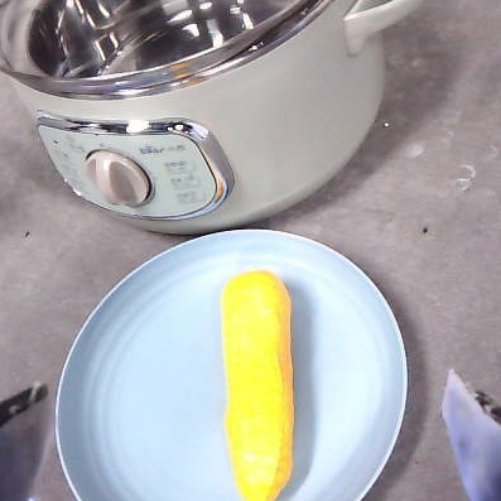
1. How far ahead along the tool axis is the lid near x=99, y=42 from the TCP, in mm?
around 367 mm
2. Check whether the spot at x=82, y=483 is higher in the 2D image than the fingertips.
no
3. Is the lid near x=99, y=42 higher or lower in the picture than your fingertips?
higher
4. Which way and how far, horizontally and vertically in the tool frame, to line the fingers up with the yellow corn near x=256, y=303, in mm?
right: 2 mm / down: 50 mm
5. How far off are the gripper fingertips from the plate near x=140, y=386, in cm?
around 22.7 cm
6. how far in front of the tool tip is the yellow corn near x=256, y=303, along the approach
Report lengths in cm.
around 18.0 cm
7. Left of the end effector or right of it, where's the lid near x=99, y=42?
left
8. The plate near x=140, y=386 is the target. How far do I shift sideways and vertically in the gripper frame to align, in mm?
left: 69 mm / down: 109 mm
